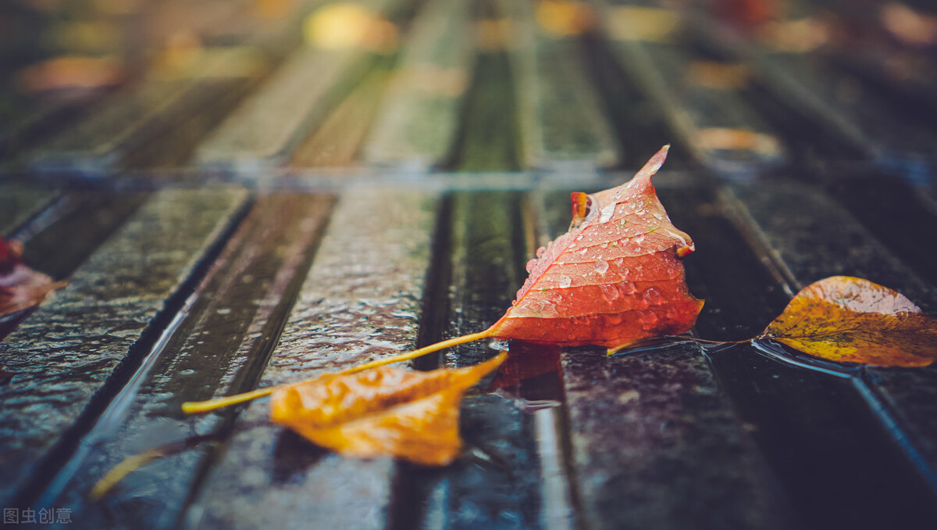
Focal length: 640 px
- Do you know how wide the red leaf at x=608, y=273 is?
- 36 mm
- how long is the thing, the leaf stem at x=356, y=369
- 58 mm
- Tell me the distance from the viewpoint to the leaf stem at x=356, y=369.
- 121 mm
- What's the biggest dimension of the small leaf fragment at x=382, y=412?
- 41 mm
